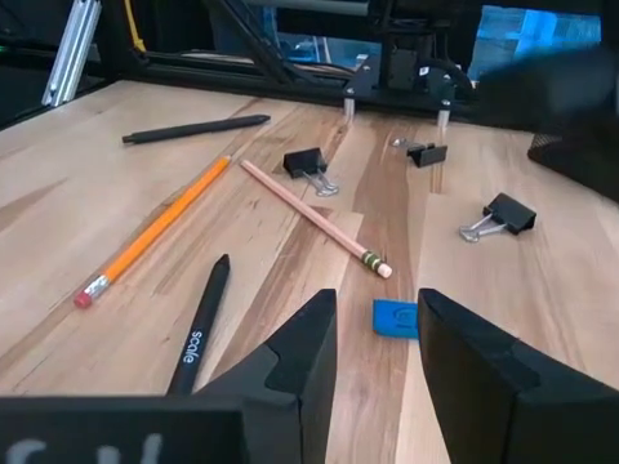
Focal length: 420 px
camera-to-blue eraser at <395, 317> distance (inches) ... 8.5
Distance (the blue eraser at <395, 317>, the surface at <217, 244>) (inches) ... 4.9
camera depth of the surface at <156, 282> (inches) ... 9.7
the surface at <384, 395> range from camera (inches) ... 7.3
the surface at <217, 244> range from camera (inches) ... 10.9
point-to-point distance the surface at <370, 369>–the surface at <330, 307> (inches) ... 4.6
